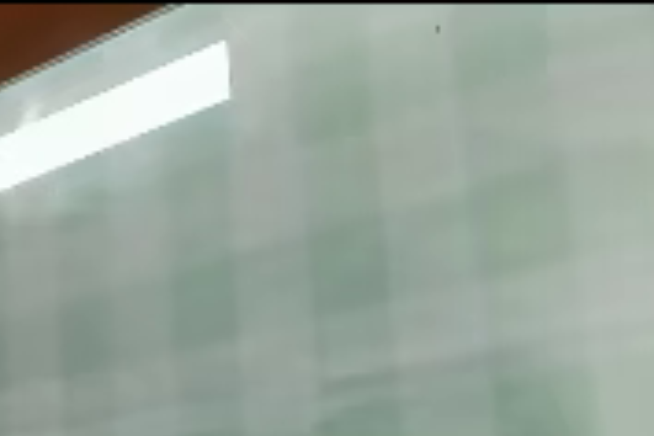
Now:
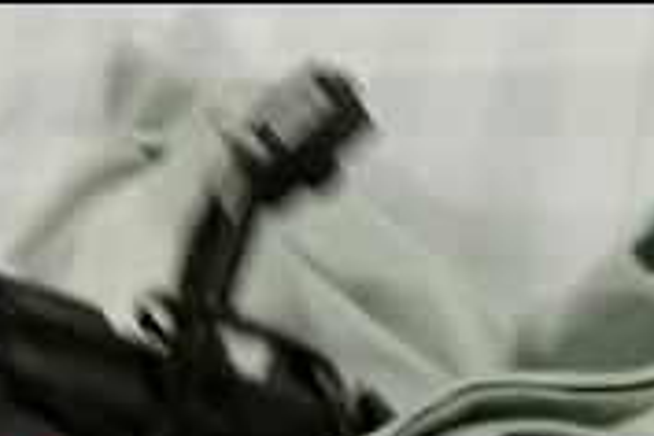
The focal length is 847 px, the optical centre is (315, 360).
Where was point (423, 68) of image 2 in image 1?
[122, 431]
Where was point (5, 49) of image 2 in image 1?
out of view
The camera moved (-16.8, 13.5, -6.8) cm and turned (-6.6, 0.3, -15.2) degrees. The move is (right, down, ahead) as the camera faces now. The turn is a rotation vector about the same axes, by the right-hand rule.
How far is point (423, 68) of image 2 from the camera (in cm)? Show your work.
Same point in image 1: (122, 431)
Lens distortion: small
With the camera's turn undone = (122, 431) rotated by (6.6, -0.3, 15.2) degrees = (118, 281)
Disparity in x = 118 - 423 = -305 px
Pixels from centre = 118 - 315 = -197 px
Depth = (focal length · move right - pixels from centre · move ahead) / disparity = (847 · (-16.8) - (-197) · (-6.8)) / (-305) = (-14229.6 - 1339.6) / (-305) = -15569.2 / (-305) = 51.0 cm
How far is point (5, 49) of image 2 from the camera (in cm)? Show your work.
Same point in image 1: out of view, so can't triangulate
Estimated depth ≈ 68.3 cm
